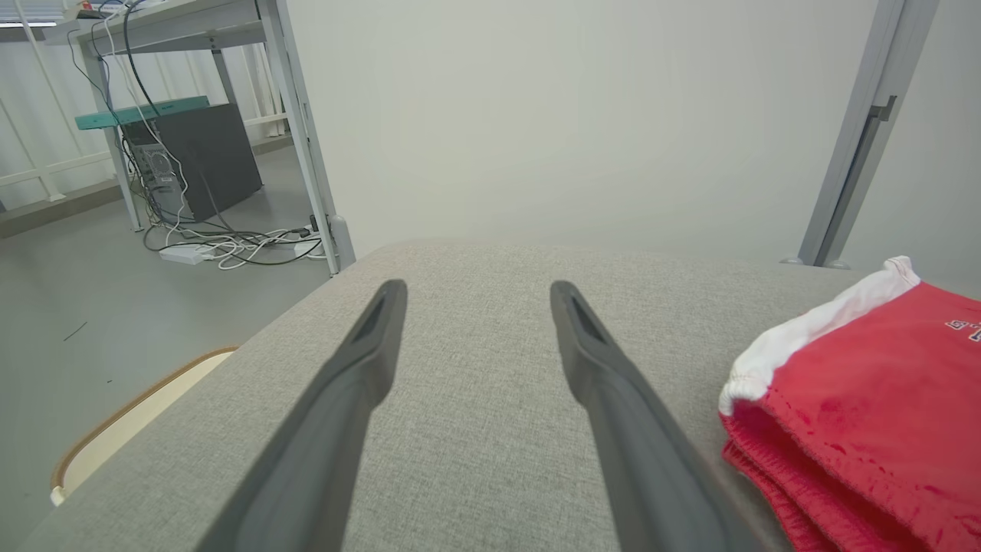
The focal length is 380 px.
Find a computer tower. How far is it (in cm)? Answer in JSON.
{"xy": [202, 135], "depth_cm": 164.5}
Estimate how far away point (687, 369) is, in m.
0.256
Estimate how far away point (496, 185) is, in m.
0.774
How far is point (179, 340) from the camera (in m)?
1.031
